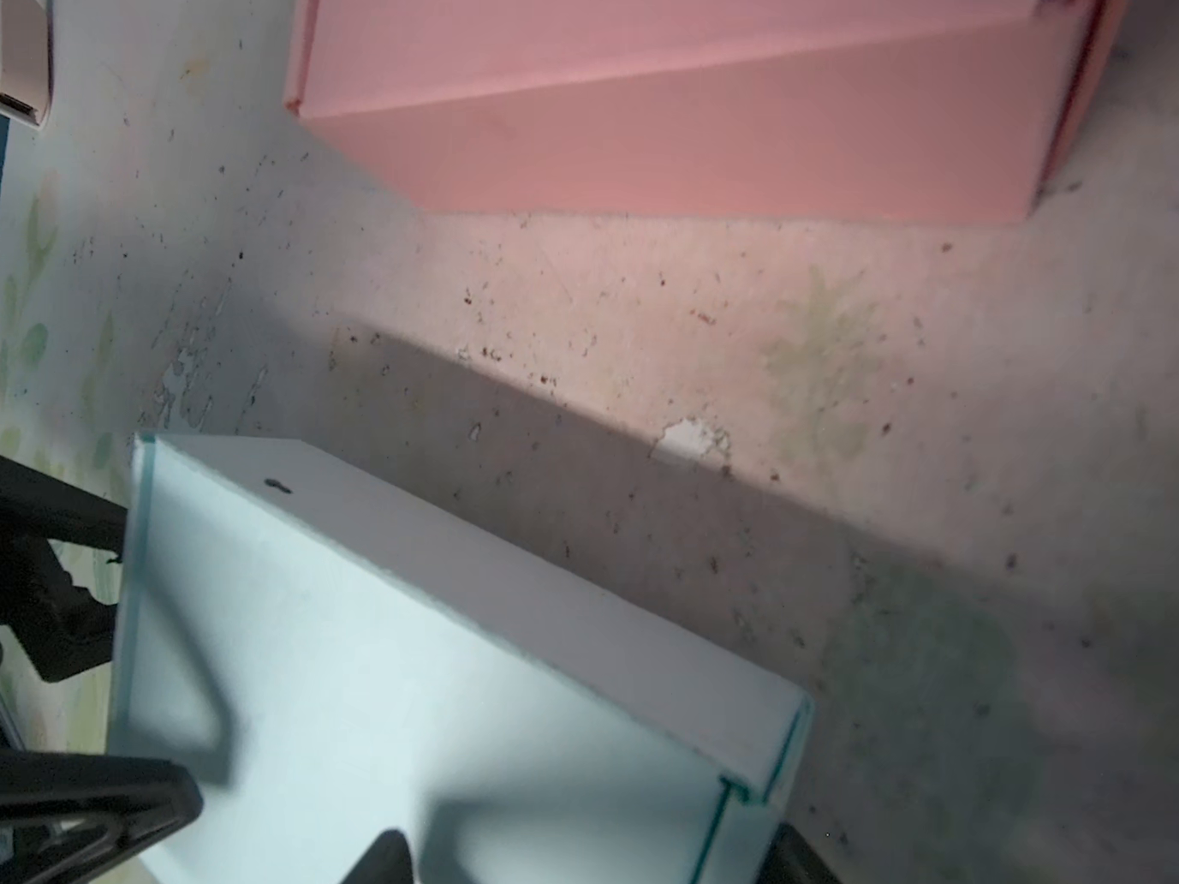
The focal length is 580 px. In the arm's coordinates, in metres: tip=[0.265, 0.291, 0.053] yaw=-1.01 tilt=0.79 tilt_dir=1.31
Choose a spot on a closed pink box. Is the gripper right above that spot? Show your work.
Closed pink box: pixel (699, 105)
Where the gripper would land: (569, 859)
Gap right in the image ~ 0.025 m
Gap up in the image ~ 0.112 m
Image right, in the arm's axes = (cos(yaw), sin(yaw)) = (cos(-1.01), sin(-1.01)) = (0.532, -0.847)
Image up, in the arm's axes = (-sin(yaw), cos(yaw)) = (0.847, 0.532)
Move = gap right * image right + gap up * image up = 0.025 * (0.532, -0.847) + 0.112 * (0.847, 0.532) = (0.108, 0.038) m
Goal = tip + move = (0.265, 0.291) + (0.108, 0.038) = (0.373, 0.329) m
Distance to move = sqrt(0.108**2 + 0.038**2) = 0.114 m
Lined up (within 0.02 m)? 0.114 >= 0.02, so no
